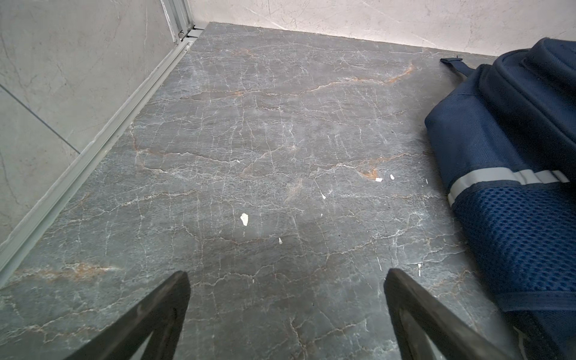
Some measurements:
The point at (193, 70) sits 0.281 m from the camera.
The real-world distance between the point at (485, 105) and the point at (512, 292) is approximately 0.145 m.
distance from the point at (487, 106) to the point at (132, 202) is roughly 0.322 m
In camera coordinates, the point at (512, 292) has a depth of 0.122 m.
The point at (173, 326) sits 0.084 m from the camera.
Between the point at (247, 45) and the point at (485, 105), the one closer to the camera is the point at (485, 105).
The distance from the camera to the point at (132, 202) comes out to 0.171 m.
